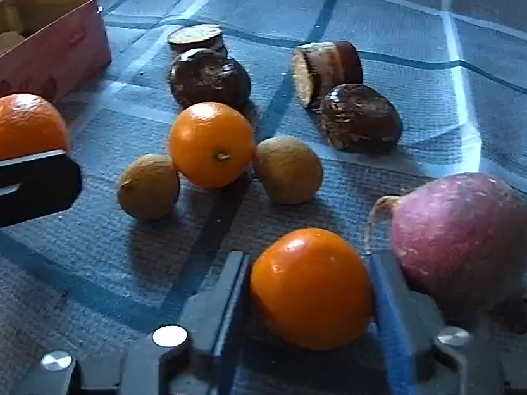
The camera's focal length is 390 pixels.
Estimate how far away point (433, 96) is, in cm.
22.2
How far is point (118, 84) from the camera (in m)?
0.220
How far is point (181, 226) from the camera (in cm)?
14.9
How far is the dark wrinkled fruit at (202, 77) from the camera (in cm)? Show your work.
True size: about 4.3 cm
Endpoints: (167, 77), (250, 78)
Apparent size = sqrt((250 - 167)^2 + (78 - 77)^2) = 83 px
Depth = focal length * true size / apparent size = 390 * 4.3 / 83 = 20.2 cm
